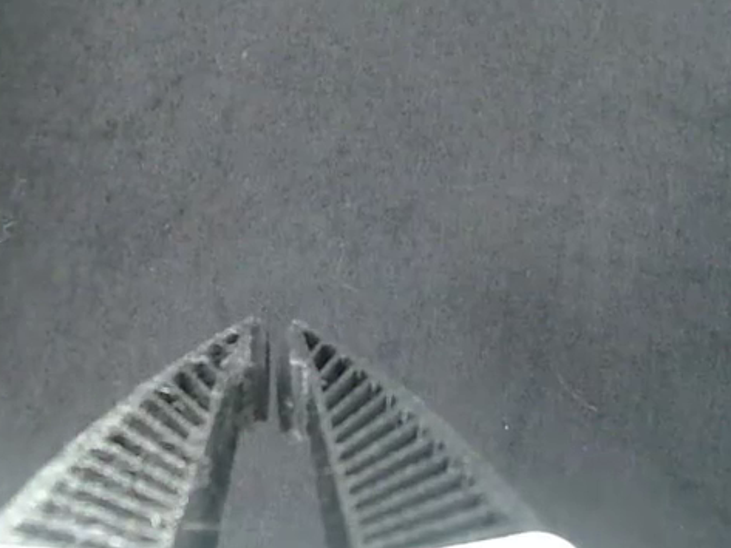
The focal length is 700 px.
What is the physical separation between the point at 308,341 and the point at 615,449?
5.66 inches

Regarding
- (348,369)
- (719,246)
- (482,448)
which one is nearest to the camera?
(348,369)

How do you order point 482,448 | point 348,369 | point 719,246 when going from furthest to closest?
1. point 719,246
2. point 482,448
3. point 348,369

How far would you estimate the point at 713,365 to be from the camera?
24.1 cm

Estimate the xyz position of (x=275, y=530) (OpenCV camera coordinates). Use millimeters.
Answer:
(-27, 78, 216)

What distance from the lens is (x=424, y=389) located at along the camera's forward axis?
0.748 feet

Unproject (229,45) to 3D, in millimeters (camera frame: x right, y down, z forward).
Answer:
(-47, -79, 237)

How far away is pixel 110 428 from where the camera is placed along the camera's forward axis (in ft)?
0.32

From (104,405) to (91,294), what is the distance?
0.04 meters

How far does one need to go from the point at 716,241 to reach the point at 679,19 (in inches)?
3.22

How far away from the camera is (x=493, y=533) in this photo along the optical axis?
8.6 centimetres

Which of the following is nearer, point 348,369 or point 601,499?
point 348,369

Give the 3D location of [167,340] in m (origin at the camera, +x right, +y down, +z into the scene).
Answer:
(-0.063, 0.021, 0.220)

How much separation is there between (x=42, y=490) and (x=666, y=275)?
21.2 cm

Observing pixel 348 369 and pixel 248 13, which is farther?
pixel 248 13

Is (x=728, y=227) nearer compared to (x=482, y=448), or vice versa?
(x=482, y=448)

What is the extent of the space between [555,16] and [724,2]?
0.207 ft

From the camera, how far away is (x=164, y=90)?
23.2 centimetres

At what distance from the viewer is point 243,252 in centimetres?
22.7

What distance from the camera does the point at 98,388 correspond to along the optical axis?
215 mm

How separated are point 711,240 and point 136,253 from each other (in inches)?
7.58

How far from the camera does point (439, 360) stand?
0.755 ft

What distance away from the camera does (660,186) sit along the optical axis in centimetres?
24.8
